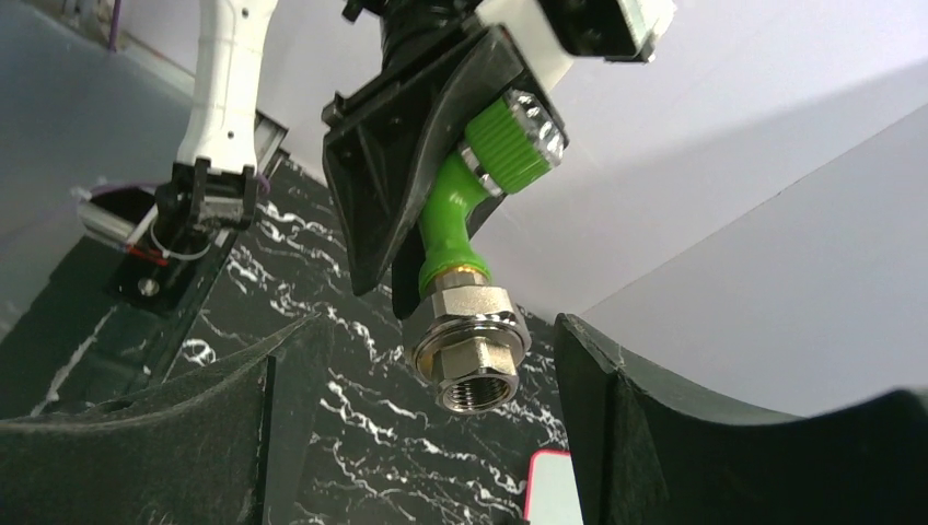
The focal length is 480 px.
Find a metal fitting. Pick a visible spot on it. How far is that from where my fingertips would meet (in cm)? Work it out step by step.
Where the fingertips would meet: at (439, 323), depth ≈ 14.9 cm
Metal fitting: at (465, 333), depth ≈ 14.5 cm
Forward = object depth - fingertip depth = 14.5 - 14.9 = -0.4 cm
Right of the fingertips ≈ 0.8 cm
Down from the fingertips ≈ 0.2 cm
Total distance = sqrt(forward^2 + right^2 + down^2) = sqrt((-0.4)^2 + 0.8^2 + 0.2^2) = 0.9 cm
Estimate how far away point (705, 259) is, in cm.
92.1
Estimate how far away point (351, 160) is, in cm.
22.4
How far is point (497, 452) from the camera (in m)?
0.743
